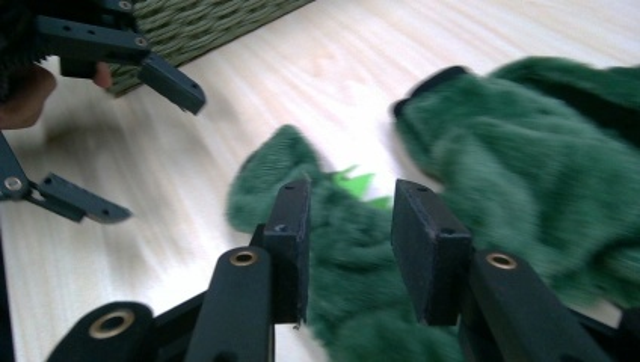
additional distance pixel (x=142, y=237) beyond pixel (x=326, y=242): 1.6 inches
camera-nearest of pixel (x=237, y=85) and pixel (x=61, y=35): Pixel (x=61, y=35)
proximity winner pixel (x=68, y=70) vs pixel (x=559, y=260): Pixel (x=559, y=260)
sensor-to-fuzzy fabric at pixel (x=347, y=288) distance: 5.7 inches
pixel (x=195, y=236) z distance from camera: 7.6 inches
